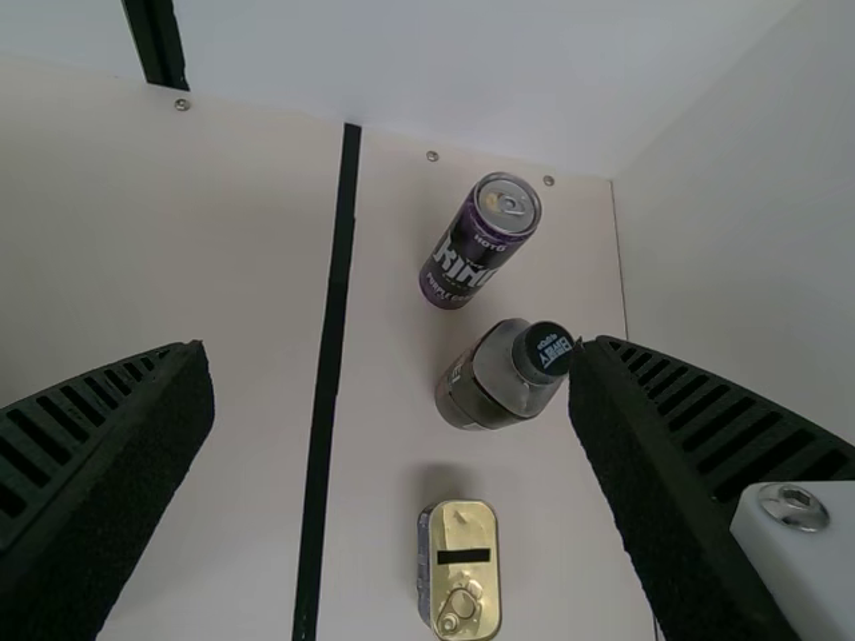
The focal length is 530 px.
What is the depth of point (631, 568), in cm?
48.3
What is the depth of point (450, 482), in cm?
46.3
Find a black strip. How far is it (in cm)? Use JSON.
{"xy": [327, 347], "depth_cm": 47.3}
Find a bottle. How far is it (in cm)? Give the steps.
Position in the image: (481, 387)
Edges: (476, 343), (541, 412)
Span in the image = √((541 - 476)² + (412 - 343)²) = 95 px
Real span ≈ 6.7 cm
Distance = focal length × real span / span in the image = 530 × 6.7 / 95 = 37.4 cm
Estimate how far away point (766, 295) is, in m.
0.415
